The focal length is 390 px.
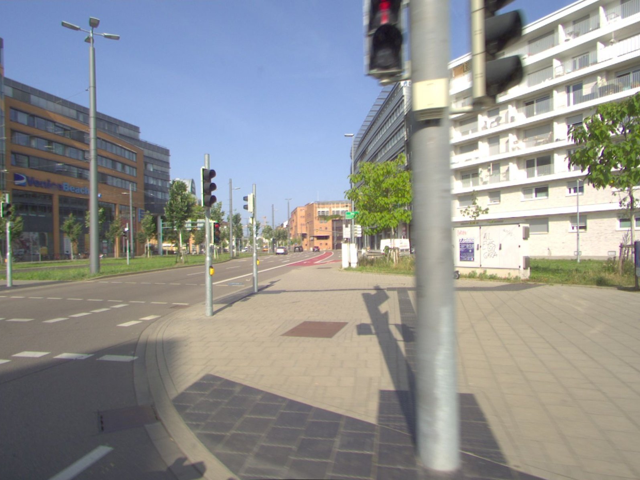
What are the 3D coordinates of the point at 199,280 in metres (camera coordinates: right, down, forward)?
(-5.46, 1.75, 17.45)

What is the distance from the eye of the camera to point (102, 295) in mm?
12104

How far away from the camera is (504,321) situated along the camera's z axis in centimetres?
721

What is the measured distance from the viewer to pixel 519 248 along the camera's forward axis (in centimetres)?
1349

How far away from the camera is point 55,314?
8.60 m

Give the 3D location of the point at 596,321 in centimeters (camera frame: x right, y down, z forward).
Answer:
(481, 136, 716)

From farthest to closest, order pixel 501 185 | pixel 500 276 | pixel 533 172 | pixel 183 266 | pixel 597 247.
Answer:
pixel 501 185 → pixel 533 172 → pixel 597 247 → pixel 183 266 → pixel 500 276

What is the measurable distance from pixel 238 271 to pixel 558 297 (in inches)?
655

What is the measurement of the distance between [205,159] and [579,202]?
37.1m

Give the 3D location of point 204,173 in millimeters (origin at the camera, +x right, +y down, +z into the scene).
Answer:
(-2474, -1367, 8273)

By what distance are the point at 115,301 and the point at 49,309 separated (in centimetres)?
177

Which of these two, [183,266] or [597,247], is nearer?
[183,266]

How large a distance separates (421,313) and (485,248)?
721 cm

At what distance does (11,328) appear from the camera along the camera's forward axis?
7.04 m

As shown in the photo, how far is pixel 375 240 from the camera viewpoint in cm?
7426

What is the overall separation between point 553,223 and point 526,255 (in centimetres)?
2855

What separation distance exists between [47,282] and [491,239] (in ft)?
57.0

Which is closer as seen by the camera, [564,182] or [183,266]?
[183,266]

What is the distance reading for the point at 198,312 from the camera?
29.6 feet

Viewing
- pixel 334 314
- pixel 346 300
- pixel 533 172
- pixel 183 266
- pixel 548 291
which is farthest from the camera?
pixel 533 172

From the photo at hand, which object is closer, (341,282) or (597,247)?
(341,282)

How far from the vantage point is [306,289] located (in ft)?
42.4

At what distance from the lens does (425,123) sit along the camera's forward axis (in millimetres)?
2643
